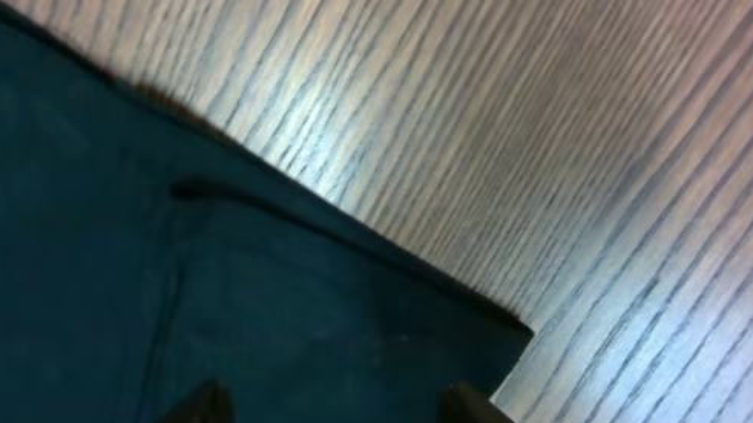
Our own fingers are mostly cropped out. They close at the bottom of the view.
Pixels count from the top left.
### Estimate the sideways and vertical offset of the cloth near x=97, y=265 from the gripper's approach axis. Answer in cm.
Move the gripper 10.6 cm to the left and 3.8 cm down.

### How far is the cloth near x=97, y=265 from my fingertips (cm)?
It measures 16.6 cm.

